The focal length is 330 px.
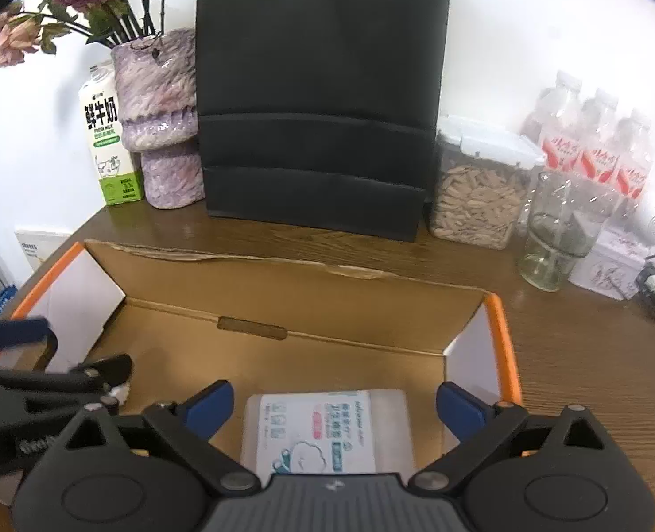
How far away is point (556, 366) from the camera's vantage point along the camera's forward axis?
0.731 feet

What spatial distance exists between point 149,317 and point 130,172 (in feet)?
0.942

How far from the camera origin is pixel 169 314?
262mm

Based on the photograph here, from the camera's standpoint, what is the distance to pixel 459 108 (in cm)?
36.0

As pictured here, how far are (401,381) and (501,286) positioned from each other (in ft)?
0.537

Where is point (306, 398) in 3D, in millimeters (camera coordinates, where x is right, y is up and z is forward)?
(-11, -69, 161)

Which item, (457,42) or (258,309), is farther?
(457,42)

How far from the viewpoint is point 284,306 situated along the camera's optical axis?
0.767 feet

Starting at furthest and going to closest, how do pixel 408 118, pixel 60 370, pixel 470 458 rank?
1. pixel 408 118
2. pixel 60 370
3. pixel 470 458

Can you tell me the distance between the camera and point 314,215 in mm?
369

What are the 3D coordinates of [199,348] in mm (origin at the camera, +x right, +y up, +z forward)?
(-100, -62, 236)

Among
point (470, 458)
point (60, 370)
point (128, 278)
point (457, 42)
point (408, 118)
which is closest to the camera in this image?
point (470, 458)

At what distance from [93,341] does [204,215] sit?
0.222 m

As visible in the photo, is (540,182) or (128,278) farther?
(540,182)

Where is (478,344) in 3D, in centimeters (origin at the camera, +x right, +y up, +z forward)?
(9.3, -4.6, 18.3)

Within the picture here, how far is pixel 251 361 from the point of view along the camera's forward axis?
0.229 m

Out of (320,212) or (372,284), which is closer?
(372,284)

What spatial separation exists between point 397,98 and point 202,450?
30.2 cm

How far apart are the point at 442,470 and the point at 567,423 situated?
42 millimetres

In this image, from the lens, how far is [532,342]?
244mm

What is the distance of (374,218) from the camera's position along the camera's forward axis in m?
0.352

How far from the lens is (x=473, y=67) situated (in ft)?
1.054

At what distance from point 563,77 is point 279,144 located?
0.338m
